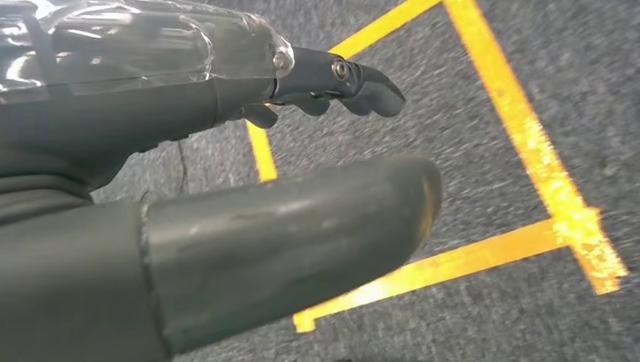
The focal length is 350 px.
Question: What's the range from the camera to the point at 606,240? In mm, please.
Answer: 344 mm

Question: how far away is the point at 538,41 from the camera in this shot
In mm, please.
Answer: 415 mm

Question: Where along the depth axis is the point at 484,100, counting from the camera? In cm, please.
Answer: 43.1 cm

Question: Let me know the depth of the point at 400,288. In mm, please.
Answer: 429 mm

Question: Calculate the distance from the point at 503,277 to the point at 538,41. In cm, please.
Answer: 28.8 cm

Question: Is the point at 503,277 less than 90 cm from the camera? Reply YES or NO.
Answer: YES

